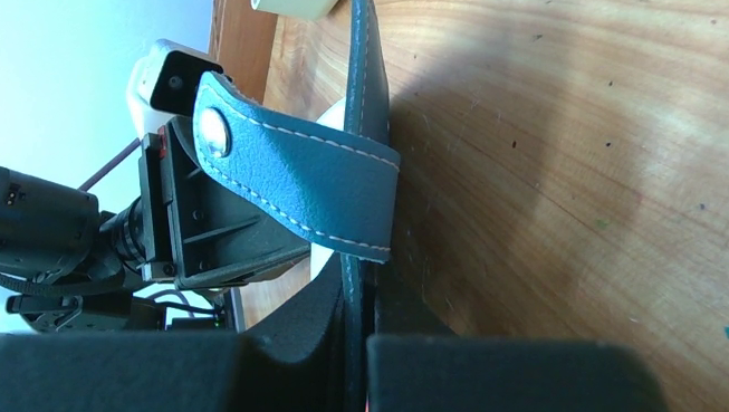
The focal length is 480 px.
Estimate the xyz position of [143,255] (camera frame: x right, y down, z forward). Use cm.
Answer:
(-13.7, 3.0, 30.6)

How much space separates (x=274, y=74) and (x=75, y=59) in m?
0.401

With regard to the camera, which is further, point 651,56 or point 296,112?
point 296,112

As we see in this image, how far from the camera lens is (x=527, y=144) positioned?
115 mm

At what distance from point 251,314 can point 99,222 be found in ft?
0.594

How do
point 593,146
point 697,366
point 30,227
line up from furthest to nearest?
point 30,227
point 593,146
point 697,366

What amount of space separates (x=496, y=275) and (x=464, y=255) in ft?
0.050

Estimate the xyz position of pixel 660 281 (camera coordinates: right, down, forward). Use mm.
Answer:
(51, 13, 81)

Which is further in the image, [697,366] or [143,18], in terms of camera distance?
[143,18]

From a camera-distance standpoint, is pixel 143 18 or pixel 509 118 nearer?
pixel 509 118

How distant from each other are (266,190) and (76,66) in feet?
2.397

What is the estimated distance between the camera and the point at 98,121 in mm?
724

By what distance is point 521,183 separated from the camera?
116 mm

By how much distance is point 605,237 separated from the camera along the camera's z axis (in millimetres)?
92

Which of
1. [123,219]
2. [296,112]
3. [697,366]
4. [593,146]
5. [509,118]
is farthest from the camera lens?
[296,112]

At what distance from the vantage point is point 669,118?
8.1cm

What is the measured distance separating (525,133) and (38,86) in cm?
76.7

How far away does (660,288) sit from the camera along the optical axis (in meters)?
0.081

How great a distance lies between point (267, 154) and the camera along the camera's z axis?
0.092m

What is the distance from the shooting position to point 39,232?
291mm

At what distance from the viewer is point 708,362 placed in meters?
0.073

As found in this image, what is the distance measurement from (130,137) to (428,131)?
702 millimetres

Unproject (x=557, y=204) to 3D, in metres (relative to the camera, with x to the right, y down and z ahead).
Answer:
(0.043, 0.000, 0.105)
